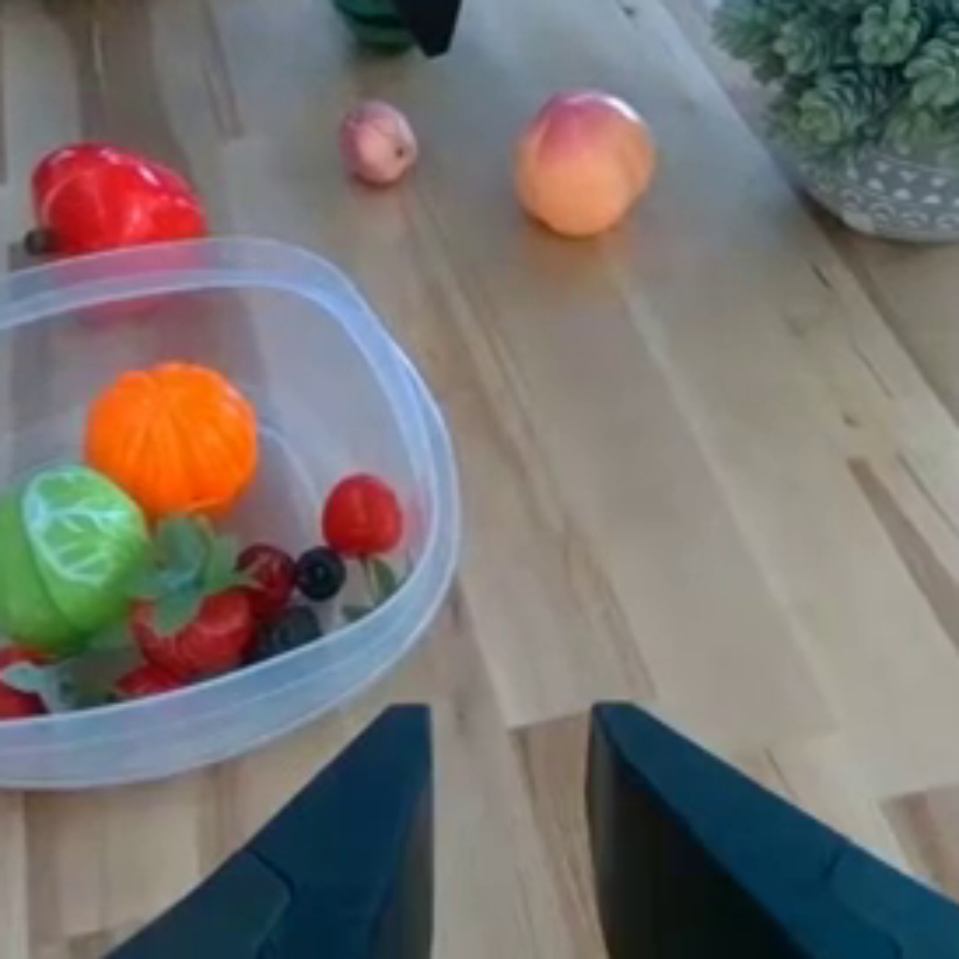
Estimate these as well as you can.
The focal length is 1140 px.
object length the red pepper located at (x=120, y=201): 5.6 centimetres.
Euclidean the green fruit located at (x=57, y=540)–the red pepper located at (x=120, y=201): 15.3 centimetres.
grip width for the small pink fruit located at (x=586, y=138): 5.2 centimetres.
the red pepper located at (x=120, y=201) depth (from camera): 39.0 centimetres.
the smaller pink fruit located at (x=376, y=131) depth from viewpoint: 45.3 centimetres.
